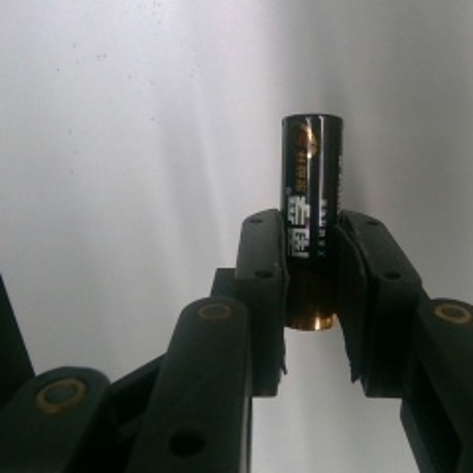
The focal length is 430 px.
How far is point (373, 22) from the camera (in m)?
0.167
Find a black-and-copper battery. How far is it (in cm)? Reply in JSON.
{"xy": [312, 133], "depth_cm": 9.3}
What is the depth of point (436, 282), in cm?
19.0
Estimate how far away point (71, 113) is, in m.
0.163
